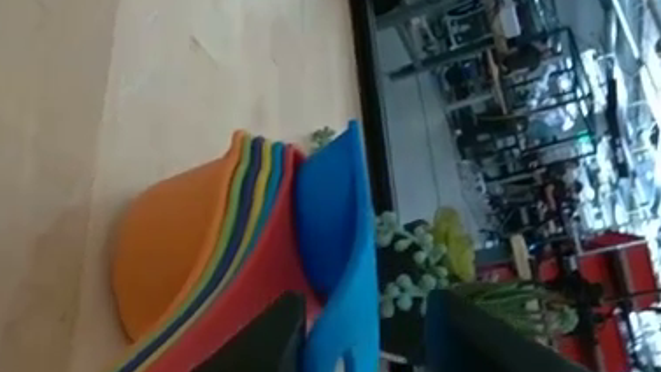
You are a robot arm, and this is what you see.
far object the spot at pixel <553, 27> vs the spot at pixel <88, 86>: the spot at pixel <553, 27>
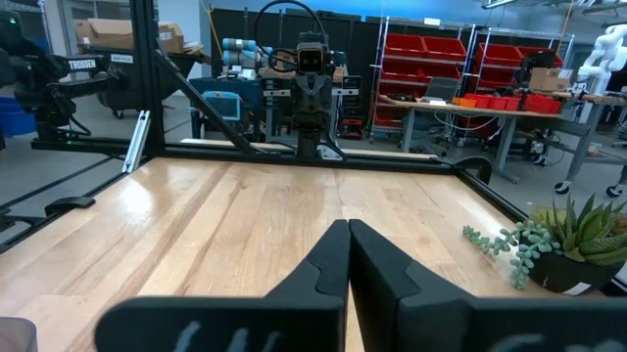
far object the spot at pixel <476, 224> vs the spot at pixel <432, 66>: the spot at pixel <432, 66>
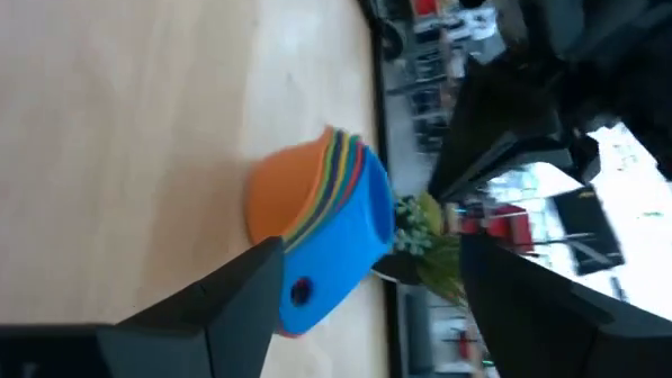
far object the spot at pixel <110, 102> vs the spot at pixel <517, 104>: the spot at pixel <517, 104>
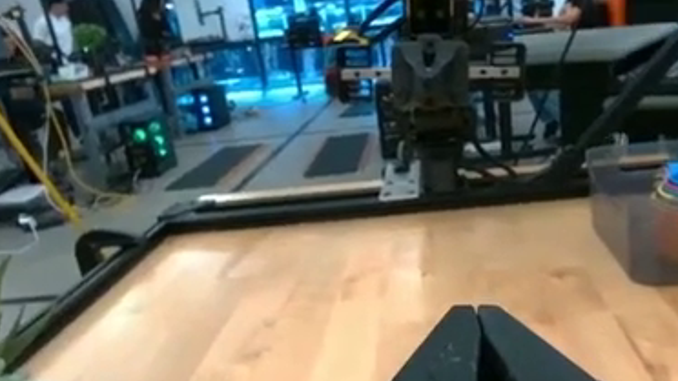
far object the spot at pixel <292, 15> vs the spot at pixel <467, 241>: the spot at pixel <292, 15>
